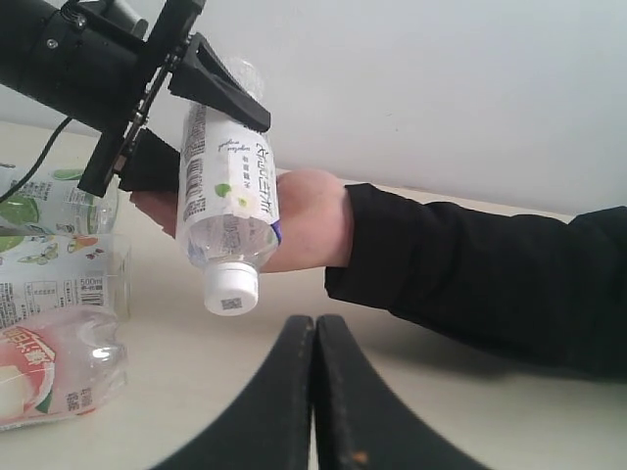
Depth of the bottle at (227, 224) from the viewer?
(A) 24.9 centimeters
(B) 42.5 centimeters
A
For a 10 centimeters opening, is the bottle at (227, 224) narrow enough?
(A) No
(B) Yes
B
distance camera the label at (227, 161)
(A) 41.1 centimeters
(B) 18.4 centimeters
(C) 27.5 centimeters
C
